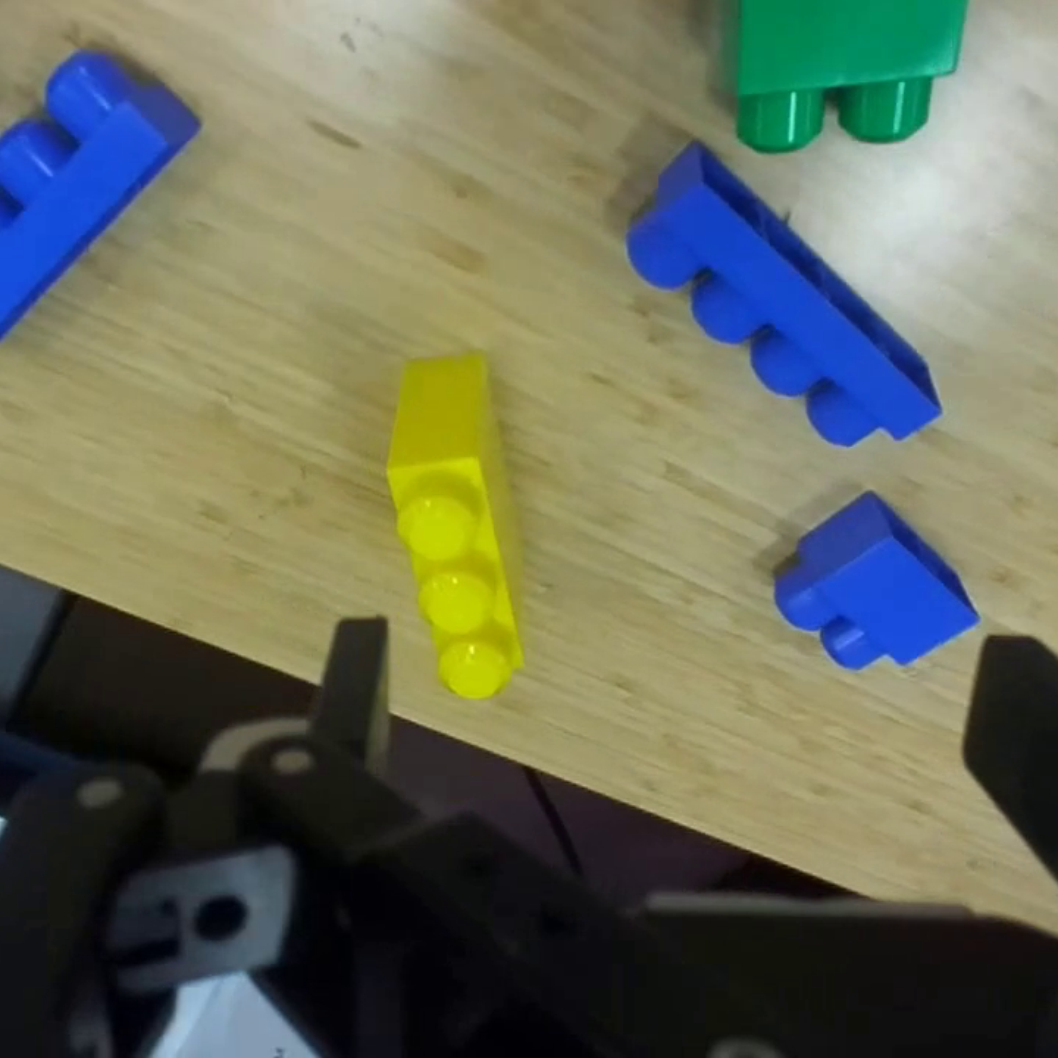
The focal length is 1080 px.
width (the small blue block at pixel (882, 588)): 0.070 metres.
depth at the yellow block at pixel (457, 501): 0.341 metres.
shallower of the larger green block at pixel (845, 46) and the long blue block at pixel (794, 303): The larger green block.
